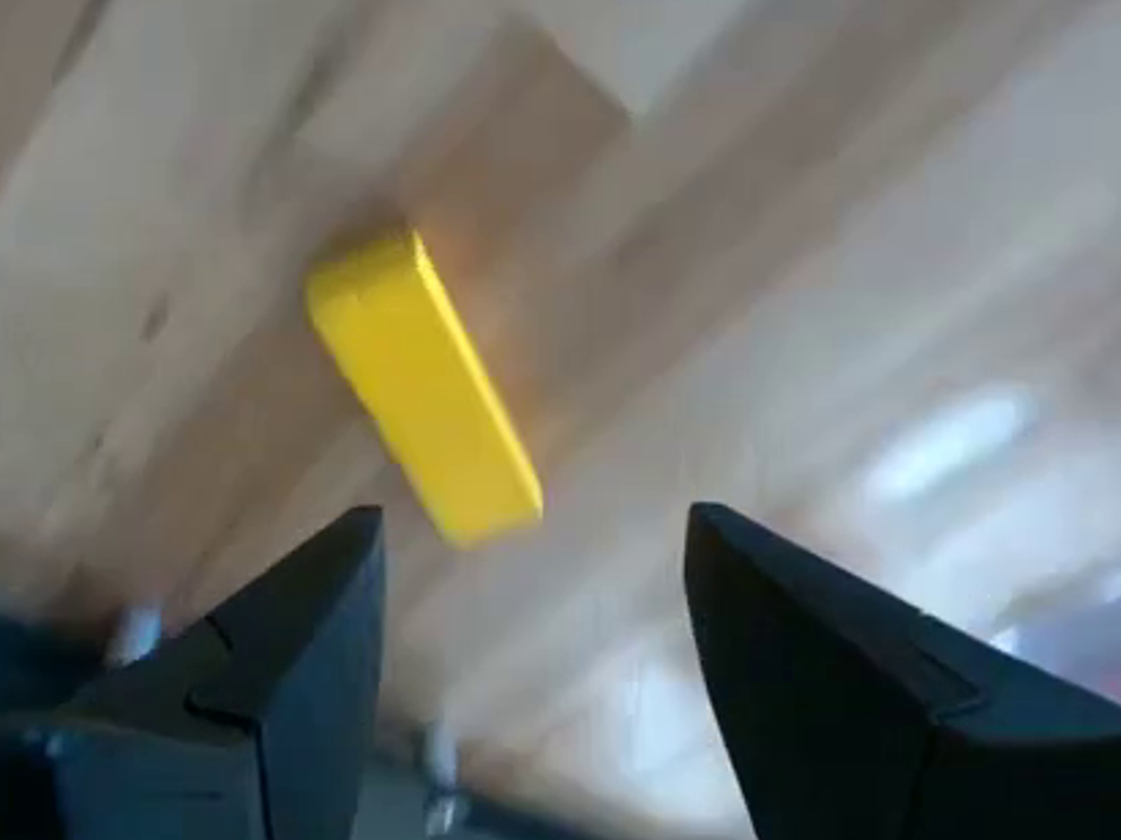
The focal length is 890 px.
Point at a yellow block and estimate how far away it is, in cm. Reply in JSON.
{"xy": [385, 320], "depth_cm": 17.7}
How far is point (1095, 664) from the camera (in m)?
0.30
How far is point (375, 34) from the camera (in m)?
0.16
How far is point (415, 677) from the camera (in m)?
0.27
